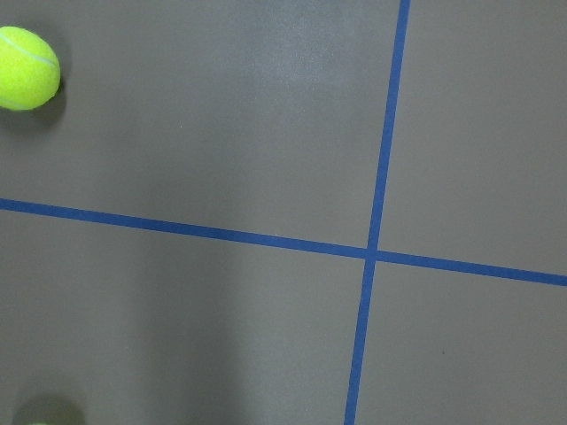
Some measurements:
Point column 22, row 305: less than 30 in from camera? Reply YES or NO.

YES

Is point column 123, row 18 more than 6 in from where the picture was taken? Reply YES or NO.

YES

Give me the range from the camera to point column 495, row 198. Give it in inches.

15.3 in

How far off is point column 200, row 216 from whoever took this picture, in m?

0.381 m

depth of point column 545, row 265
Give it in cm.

39.1 cm

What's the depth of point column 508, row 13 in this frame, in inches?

15.2 in

